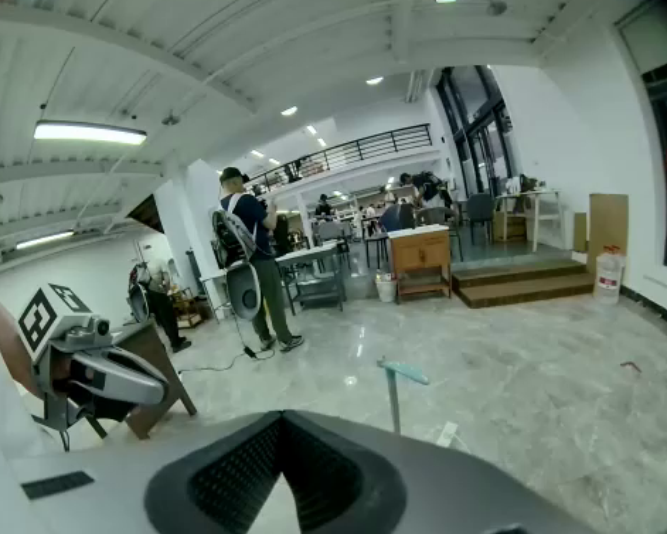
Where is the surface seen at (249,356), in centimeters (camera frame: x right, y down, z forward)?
(-72.5, 78.9, 167.9)

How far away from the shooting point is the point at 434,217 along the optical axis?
2792 mm

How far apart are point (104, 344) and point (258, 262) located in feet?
5.042

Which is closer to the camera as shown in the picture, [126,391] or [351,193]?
[126,391]

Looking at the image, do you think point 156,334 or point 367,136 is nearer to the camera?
point 156,334

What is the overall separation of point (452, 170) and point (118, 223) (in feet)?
29.426

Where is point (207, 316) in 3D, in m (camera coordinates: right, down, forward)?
(-2.167, 0.825, 3.200)

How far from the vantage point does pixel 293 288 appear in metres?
3.099

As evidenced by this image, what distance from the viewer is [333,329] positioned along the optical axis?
6.934 feet

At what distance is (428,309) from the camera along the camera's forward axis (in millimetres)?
2132

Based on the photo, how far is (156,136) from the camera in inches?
78.26

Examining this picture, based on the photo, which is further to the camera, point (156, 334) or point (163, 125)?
point (163, 125)

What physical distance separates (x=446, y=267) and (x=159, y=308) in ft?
10.973

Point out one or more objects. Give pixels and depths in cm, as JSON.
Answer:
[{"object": "person", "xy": [271, 288], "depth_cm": 172.6}]

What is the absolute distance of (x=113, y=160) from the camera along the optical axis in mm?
1848

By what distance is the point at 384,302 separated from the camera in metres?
2.537

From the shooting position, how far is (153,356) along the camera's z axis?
892 millimetres

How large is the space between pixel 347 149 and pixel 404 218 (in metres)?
4.766
